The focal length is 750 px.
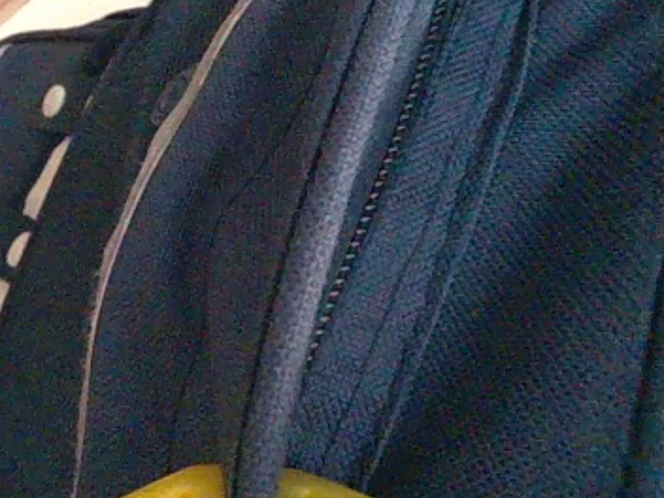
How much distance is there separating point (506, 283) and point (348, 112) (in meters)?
0.034

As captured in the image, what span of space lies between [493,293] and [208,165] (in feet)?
0.163

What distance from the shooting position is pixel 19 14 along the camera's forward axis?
0.465 meters

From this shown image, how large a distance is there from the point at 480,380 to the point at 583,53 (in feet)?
0.168

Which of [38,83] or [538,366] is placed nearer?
[538,366]

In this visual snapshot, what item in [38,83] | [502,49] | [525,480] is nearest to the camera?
[525,480]

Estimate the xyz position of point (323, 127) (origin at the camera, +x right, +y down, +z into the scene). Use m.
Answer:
(-0.001, -0.014, 0.088)

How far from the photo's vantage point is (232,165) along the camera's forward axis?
0.118 metres

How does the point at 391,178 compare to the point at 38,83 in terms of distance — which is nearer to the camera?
the point at 391,178

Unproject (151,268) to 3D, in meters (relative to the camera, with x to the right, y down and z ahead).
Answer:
(-0.031, 0.003, 0.124)

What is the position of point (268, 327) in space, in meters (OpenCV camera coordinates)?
(-0.007, 0.009, 0.082)

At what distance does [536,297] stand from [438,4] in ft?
0.134

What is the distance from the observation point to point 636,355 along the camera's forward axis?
0.092 m

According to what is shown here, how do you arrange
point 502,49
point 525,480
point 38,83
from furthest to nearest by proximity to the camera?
1. point 38,83
2. point 502,49
3. point 525,480

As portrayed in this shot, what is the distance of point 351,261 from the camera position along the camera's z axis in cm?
9.4

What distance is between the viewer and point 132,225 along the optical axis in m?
0.126

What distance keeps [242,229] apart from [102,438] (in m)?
0.047

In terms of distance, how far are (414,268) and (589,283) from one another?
0.021 m

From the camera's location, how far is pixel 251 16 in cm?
12.1

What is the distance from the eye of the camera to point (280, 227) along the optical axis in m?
0.088

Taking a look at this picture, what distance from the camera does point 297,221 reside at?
8.4 cm

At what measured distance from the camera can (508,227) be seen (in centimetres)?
10.7

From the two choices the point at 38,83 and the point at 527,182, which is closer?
the point at 527,182
